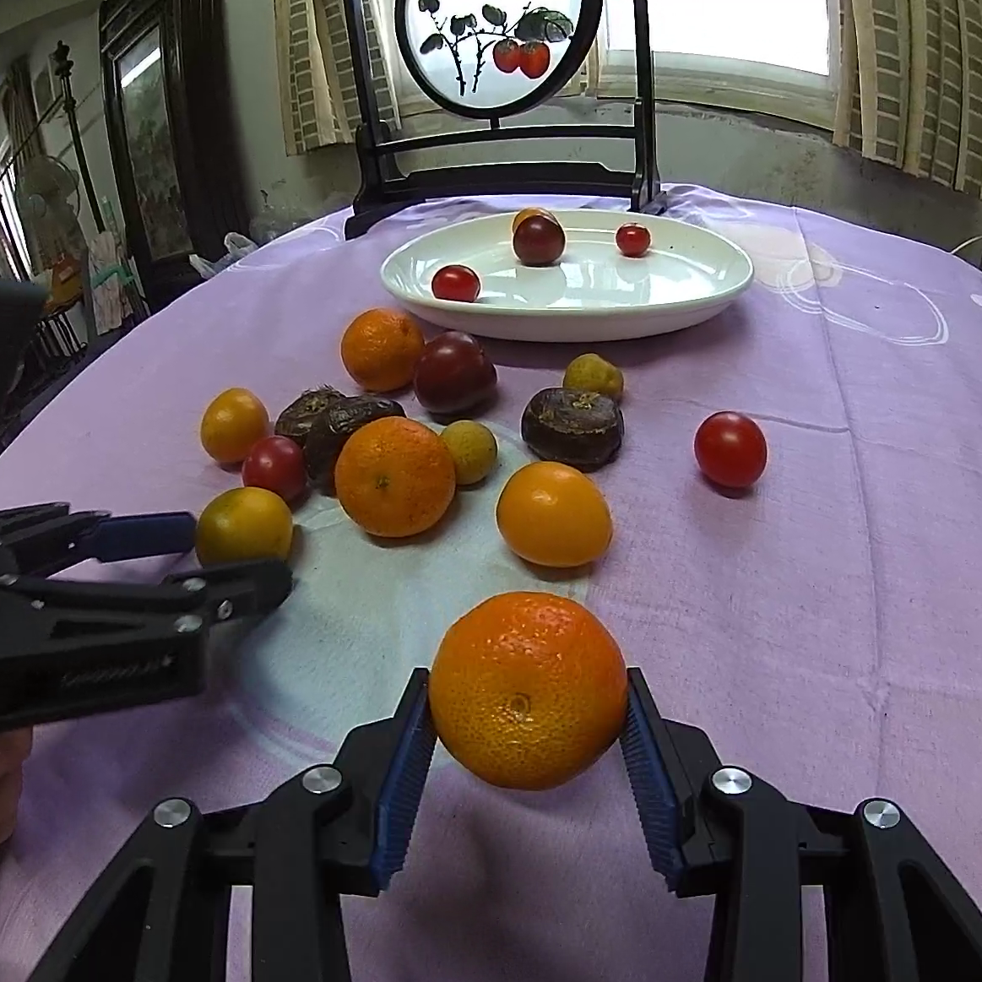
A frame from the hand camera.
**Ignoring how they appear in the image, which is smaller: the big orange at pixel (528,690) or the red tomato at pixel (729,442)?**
the red tomato

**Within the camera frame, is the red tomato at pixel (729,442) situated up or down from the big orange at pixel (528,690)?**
up

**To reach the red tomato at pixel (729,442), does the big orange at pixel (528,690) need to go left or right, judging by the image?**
right

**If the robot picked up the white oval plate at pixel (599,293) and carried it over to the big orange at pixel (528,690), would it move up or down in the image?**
down

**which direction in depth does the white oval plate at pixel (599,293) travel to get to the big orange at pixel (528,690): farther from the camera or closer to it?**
closer

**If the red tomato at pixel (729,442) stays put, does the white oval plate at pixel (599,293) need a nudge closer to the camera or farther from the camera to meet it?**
closer

